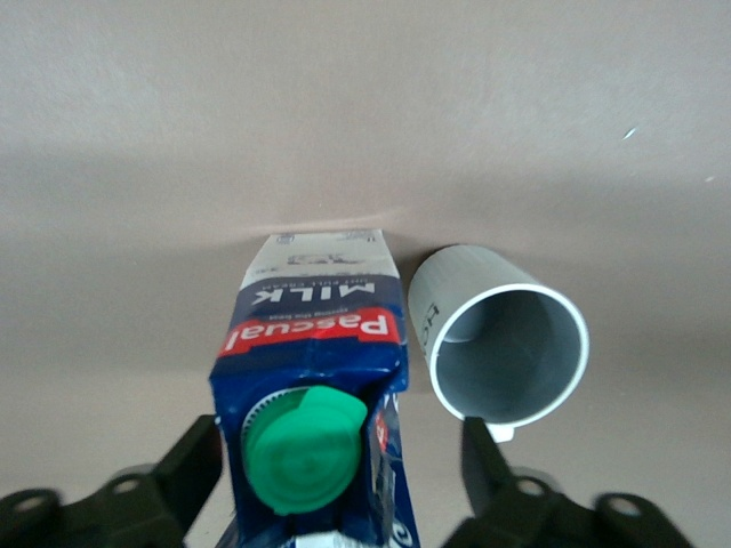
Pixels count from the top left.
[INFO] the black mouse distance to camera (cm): not in frame
[INFO] pixel <664, 280> z distance from camera (cm): 32
[INFO] front-most of pixel <674, 516>, pixel <232, 251>: pixel <232, 251>
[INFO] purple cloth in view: no
[INFO] the milk depth (cm): 13
